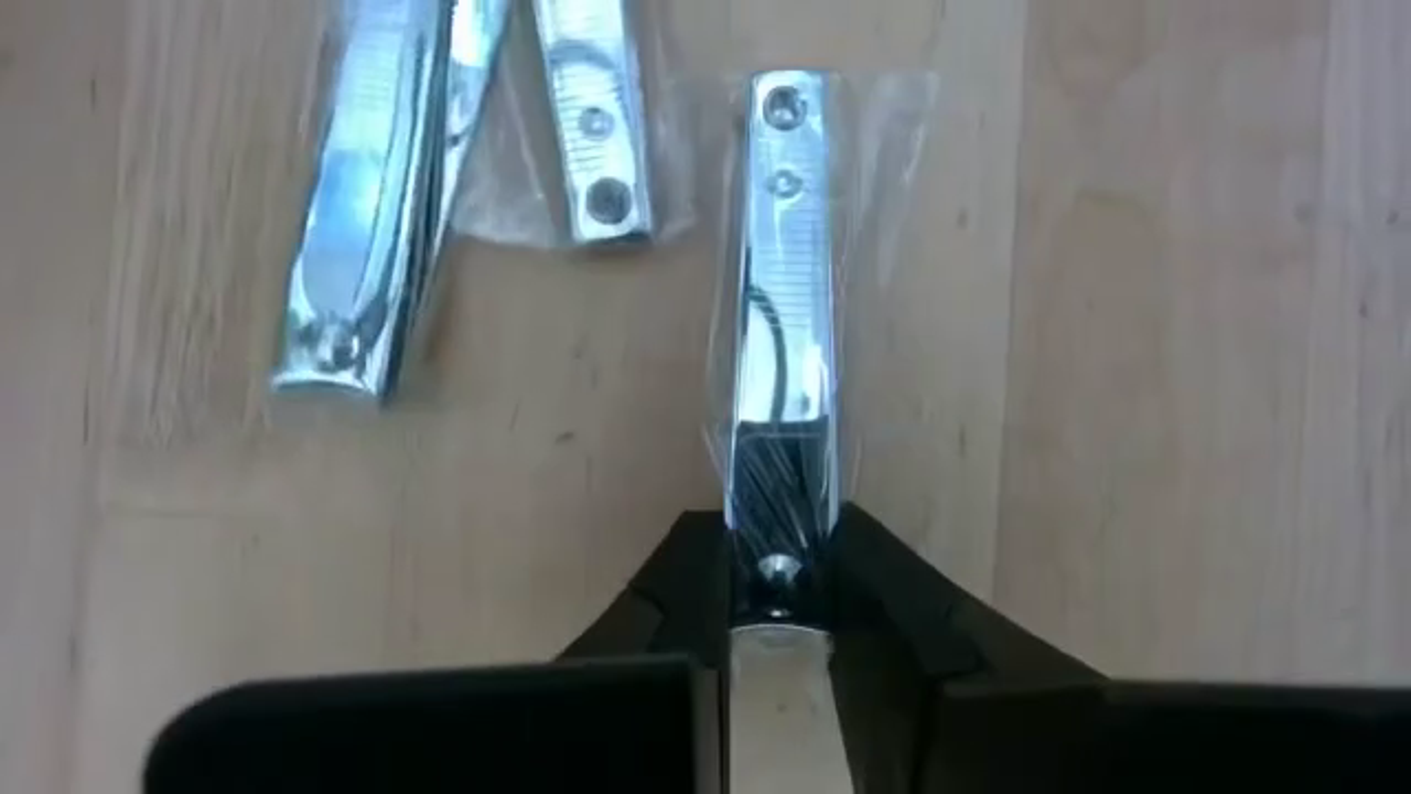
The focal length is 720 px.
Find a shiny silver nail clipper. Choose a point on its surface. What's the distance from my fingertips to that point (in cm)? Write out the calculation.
Where the fingertips would meet: at (777, 528), depth ≈ 11.0 cm
Shiny silver nail clipper: at (424, 43), depth ≈ 8.3 cm
Ahead = object depth − fingertip depth = 8.3 − 11.0 = -2.7 cm
Right of the fingertips ≈ -4.4 cm
Down from the fingertips ≈ -6.2 cm
Total distance = √(ahead² + right² + down²) = √((-2.7)² + (-4.4)² + (-6.2)²) = 8.1 cm
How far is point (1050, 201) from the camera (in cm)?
9.0
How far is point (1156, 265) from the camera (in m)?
0.09
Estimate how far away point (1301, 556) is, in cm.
9.7
